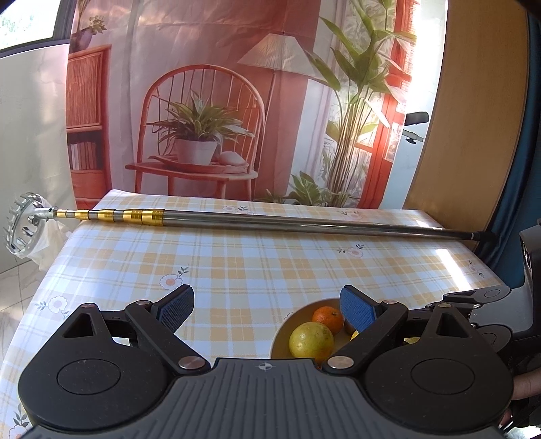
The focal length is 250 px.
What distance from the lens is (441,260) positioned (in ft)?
1.497

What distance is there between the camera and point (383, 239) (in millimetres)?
499

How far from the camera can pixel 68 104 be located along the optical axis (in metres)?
0.605

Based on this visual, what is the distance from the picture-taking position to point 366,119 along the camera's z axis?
75.5 centimetres

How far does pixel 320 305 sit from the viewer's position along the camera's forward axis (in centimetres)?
28.9

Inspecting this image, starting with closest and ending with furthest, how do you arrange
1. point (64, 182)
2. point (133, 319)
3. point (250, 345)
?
point (133, 319)
point (250, 345)
point (64, 182)

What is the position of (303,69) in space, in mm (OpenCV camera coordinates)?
(117, -487, 662)

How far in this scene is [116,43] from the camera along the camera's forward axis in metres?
0.533

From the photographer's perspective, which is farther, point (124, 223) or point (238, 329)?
point (124, 223)

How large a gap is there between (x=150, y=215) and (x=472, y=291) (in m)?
0.480

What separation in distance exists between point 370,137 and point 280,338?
78.1 centimetres

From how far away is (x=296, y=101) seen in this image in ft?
2.362

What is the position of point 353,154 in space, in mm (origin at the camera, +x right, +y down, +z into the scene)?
(305, -257, 819)

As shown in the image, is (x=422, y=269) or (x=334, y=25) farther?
(x=334, y=25)

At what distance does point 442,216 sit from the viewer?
0.685 meters

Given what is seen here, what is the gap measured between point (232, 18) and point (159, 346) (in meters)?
0.823

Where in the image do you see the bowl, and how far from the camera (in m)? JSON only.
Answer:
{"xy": [281, 333], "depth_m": 0.245}

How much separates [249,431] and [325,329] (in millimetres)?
216
